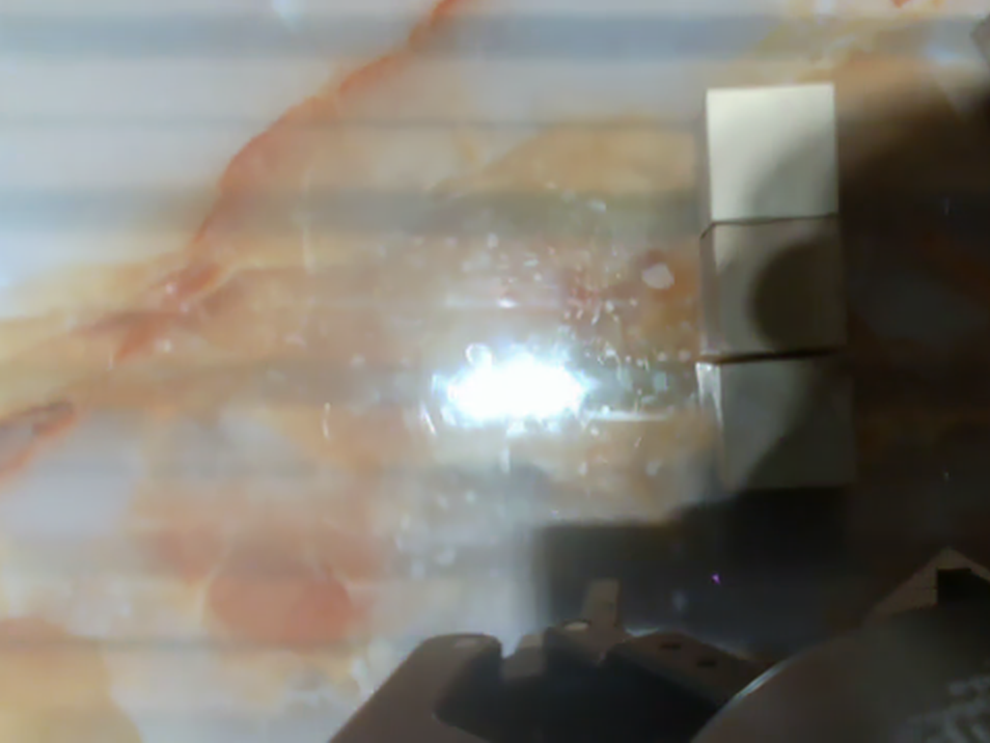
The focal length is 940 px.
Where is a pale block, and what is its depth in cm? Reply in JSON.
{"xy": [783, 399], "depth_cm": 21.3}
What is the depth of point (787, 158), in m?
0.21
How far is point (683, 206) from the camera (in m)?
0.24
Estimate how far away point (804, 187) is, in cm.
21.2
